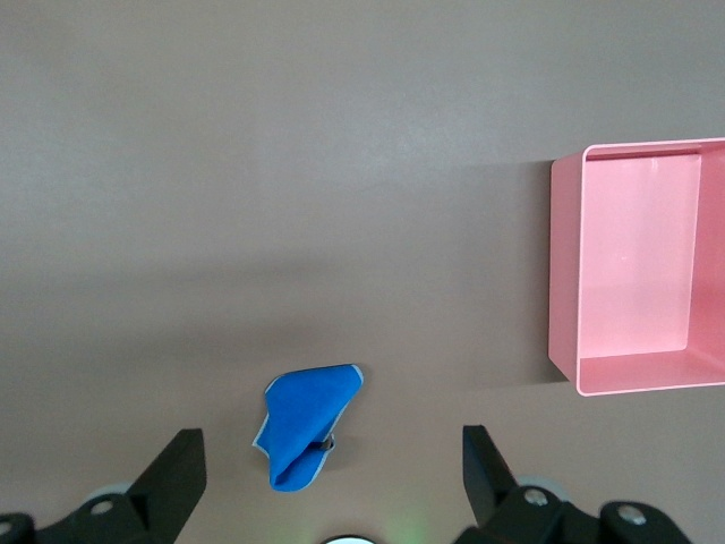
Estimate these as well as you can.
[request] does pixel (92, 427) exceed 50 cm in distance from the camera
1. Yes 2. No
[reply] 1. Yes
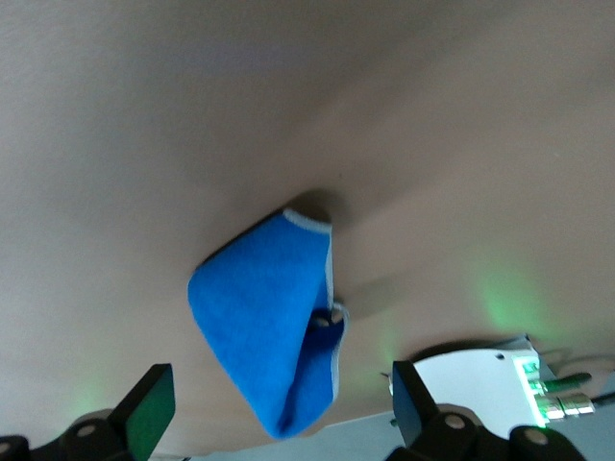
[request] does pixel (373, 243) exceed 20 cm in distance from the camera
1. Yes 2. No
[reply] 1. Yes
